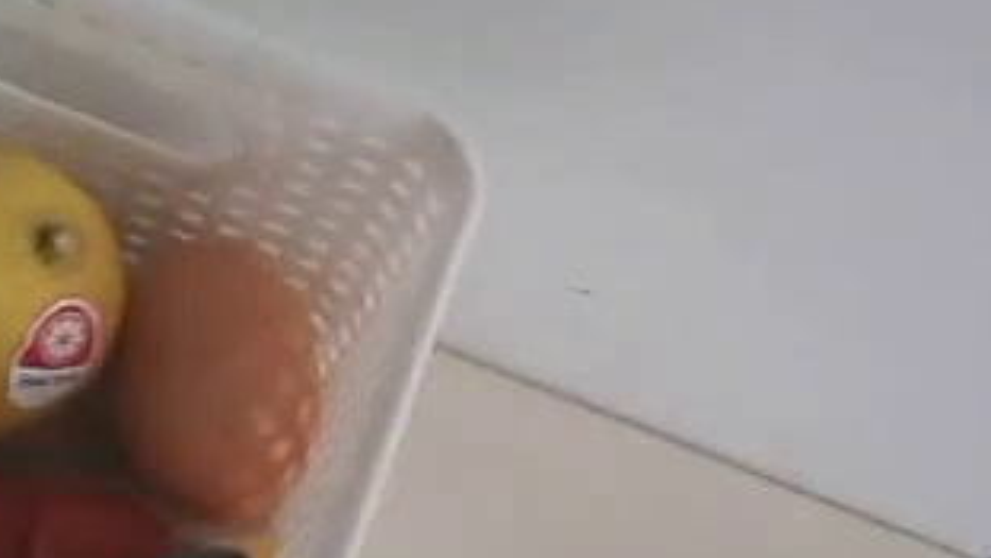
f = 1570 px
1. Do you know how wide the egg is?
It measures about 39 mm.
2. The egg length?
Somewhere around 59 mm.
